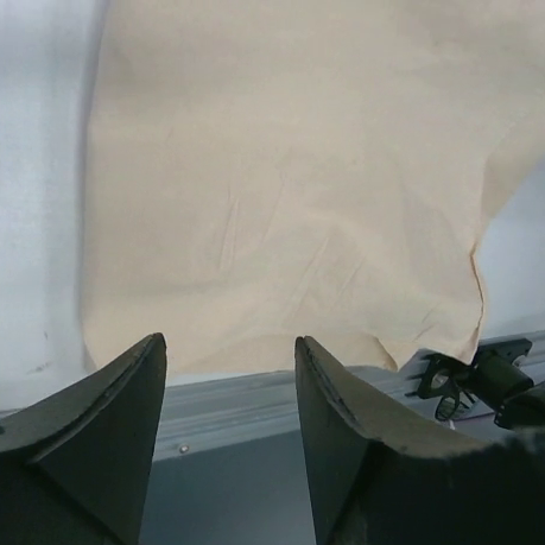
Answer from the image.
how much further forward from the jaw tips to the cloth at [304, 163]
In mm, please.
223
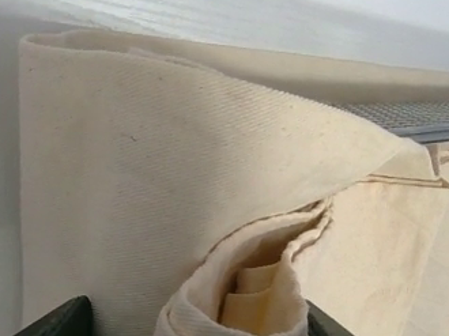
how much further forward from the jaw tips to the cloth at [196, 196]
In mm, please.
7
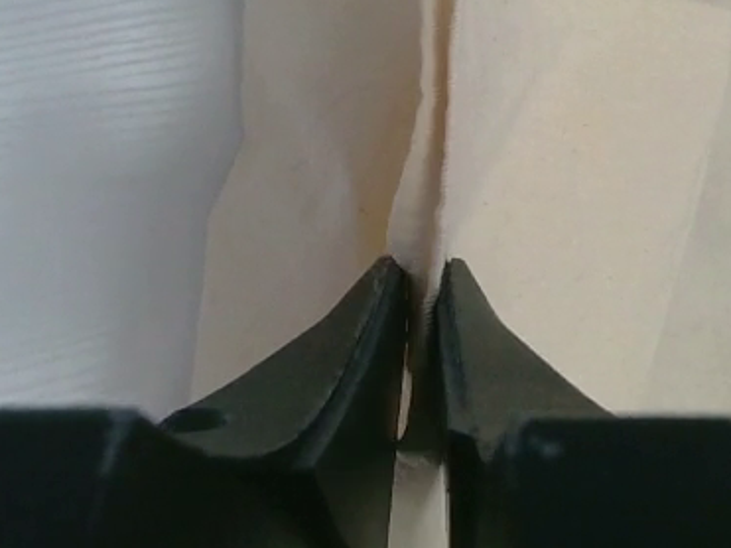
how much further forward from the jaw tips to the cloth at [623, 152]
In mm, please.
76
